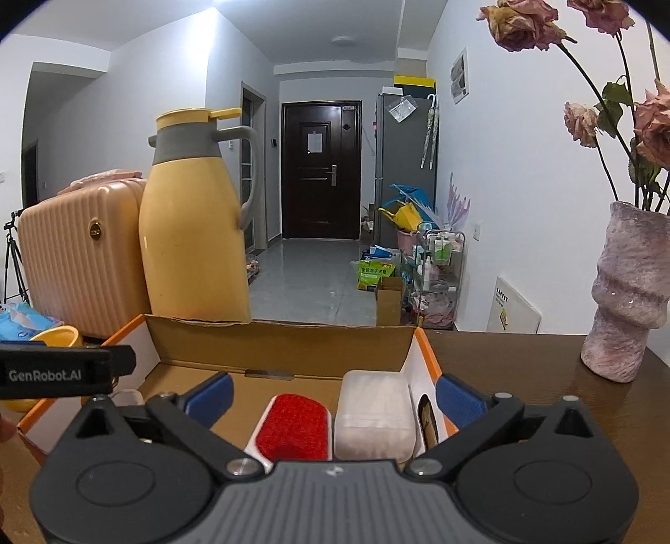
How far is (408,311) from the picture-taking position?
215.1 centimetres

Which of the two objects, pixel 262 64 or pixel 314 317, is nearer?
pixel 314 317

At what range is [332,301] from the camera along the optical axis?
8.664ft

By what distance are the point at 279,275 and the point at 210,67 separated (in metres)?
2.238

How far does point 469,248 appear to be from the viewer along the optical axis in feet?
5.542

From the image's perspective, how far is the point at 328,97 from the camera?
3781 mm

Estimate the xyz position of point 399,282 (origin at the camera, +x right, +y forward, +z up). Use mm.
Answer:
(443, 2167, 137)

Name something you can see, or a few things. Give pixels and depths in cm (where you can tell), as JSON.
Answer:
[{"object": "white plastic container", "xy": [375, 412], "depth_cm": 24.1}, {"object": "pink vase", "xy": [628, 293]}]

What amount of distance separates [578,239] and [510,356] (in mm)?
587

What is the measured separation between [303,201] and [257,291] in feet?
6.944

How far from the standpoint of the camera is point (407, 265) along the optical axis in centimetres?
236.5

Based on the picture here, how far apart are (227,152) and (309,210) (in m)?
1.890

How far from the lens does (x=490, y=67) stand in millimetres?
1086

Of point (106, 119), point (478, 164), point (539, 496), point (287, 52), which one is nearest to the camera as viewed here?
point (539, 496)

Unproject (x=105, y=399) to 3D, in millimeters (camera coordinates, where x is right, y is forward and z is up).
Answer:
(-70, 72, -30)

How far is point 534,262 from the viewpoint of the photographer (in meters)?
0.949

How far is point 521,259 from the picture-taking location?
105.2 centimetres

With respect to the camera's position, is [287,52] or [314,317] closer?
[314,317]
